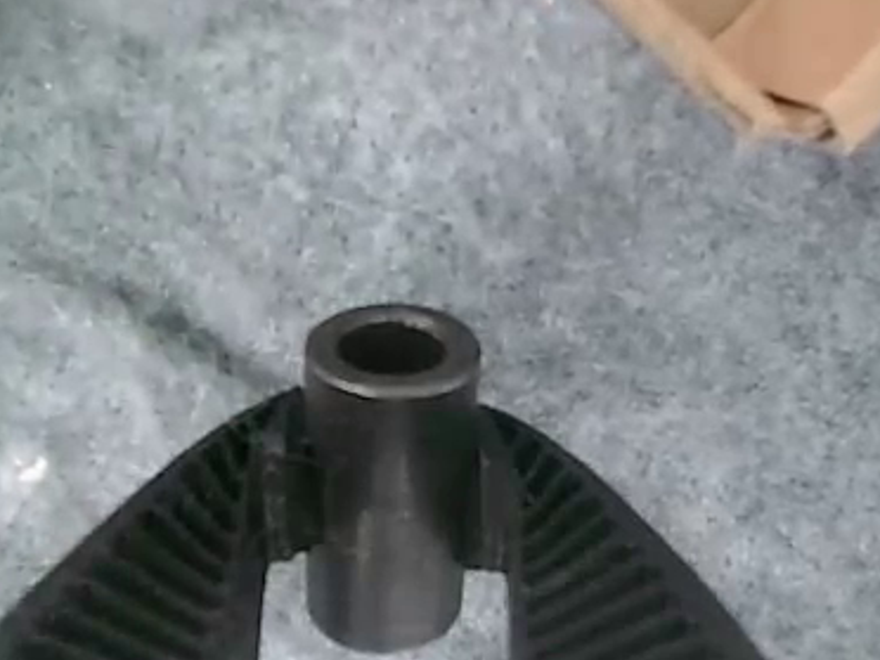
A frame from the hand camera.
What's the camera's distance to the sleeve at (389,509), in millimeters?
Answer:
114 mm
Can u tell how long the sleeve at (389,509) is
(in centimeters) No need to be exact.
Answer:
4 cm
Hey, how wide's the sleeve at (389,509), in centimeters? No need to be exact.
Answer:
3 cm
